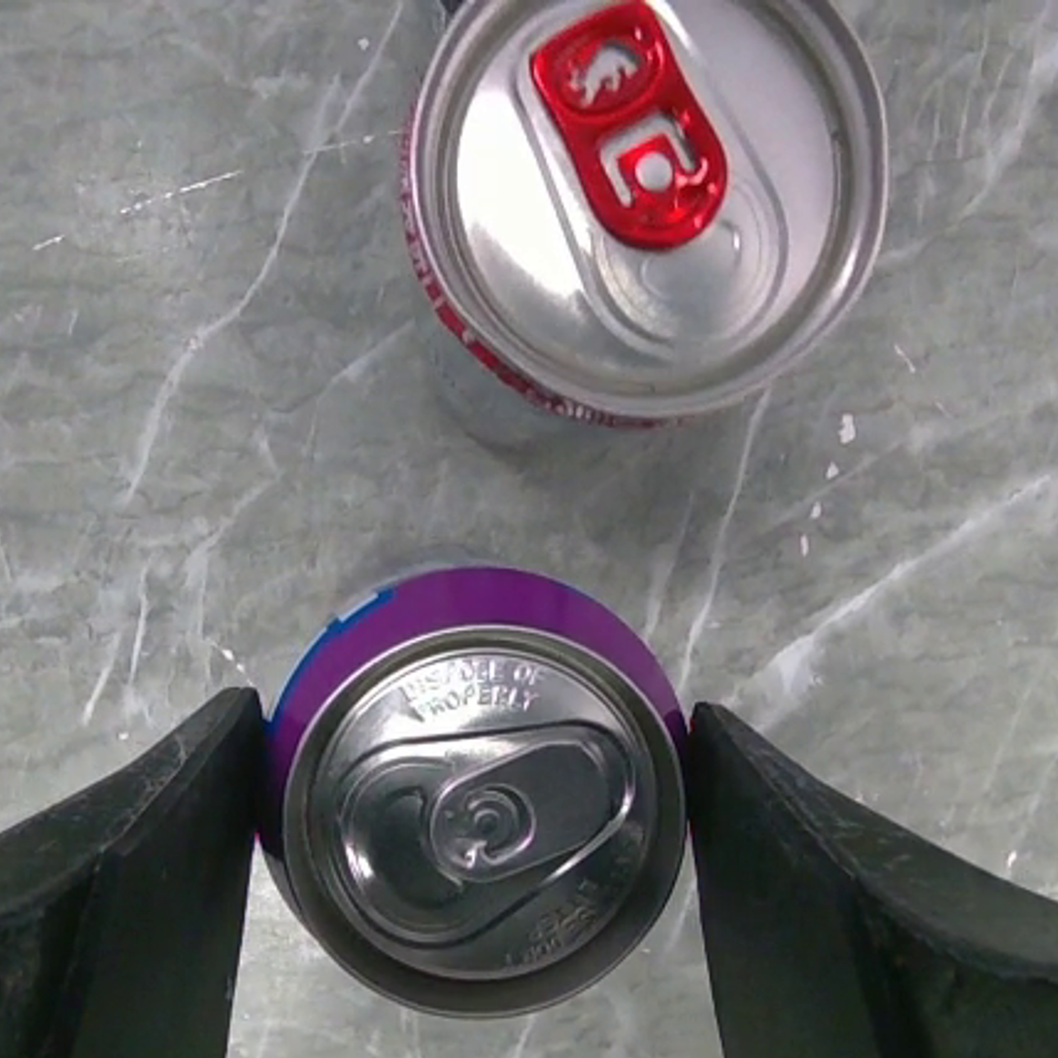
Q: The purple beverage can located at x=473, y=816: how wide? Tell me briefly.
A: Around 5.4 cm, I'd say.
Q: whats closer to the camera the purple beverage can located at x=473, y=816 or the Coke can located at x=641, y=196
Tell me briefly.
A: The Coke can, it seems.
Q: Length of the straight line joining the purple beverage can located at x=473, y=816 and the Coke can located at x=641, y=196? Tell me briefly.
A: Somewhere around 7.6 cm.
